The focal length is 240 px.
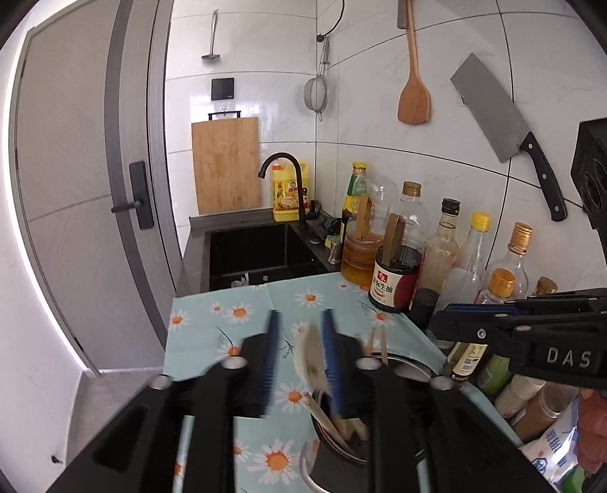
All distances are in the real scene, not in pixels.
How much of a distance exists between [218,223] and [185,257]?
0.264 meters

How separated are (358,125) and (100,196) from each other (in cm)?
101.0

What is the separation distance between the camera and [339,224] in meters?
0.748

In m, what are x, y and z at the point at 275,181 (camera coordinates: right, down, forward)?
(-0.105, -0.250, 0.911)

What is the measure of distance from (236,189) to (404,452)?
0.943 metres

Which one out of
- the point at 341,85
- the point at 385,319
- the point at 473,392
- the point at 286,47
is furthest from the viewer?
the point at 286,47

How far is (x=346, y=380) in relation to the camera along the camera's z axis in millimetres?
76

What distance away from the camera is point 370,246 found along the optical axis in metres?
0.517

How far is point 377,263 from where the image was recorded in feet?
1.527

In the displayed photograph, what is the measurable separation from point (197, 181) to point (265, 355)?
2.906ft

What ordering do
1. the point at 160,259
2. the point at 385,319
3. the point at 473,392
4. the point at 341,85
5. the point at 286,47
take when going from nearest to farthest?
the point at 473,392 < the point at 385,319 < the point at 341,85 < the point at 286,47 < the point at 160,259

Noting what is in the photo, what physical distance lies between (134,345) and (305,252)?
1118mm

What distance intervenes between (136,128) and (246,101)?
1.457 ft

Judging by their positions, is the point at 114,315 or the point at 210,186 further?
the point at 114,315

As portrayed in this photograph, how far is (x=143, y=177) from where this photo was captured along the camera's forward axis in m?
0.772

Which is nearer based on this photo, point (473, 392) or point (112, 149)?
point (473, 392)

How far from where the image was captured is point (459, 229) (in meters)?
0.379

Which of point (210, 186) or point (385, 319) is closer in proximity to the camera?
point (385, 319)

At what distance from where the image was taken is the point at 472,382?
0.918 ft

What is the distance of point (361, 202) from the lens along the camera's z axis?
49.2 centimetres

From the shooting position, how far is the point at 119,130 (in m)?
0.667

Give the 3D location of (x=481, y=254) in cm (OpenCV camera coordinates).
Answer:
(27.1, 0.9, 29.9)

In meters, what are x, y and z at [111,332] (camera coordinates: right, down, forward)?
(-1.048, 0.456, 0.965)
